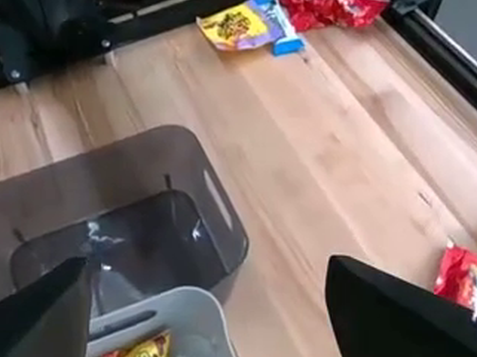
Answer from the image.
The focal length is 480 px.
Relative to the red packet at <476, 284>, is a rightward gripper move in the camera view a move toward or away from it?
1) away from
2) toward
2
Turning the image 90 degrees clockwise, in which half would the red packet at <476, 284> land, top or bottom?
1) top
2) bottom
2
